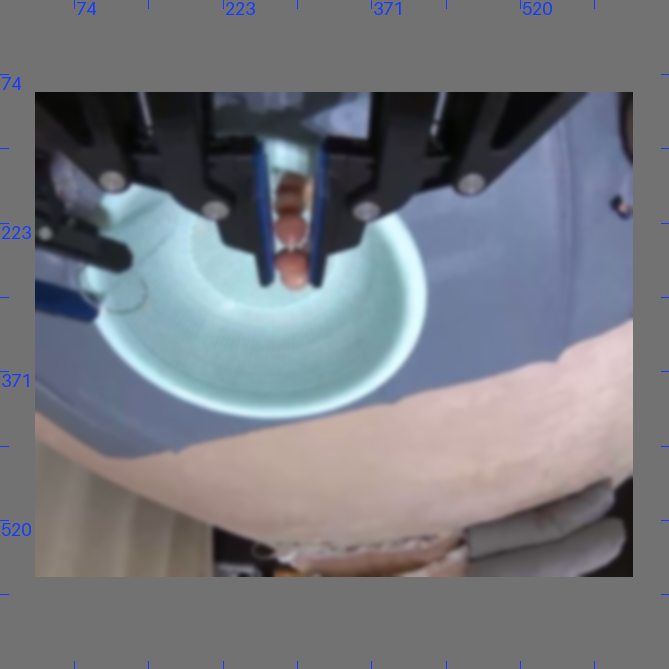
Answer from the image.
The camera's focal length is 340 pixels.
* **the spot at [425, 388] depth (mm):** 358
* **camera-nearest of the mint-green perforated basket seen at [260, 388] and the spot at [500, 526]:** mint-green perforated basket seen at [260, 388]
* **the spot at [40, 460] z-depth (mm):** 759
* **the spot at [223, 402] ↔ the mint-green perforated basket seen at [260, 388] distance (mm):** 31
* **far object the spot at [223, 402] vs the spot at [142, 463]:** spot at [142, 463]
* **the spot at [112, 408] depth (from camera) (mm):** 376
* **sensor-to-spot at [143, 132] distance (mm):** 60
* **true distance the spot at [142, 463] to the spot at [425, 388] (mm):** 525
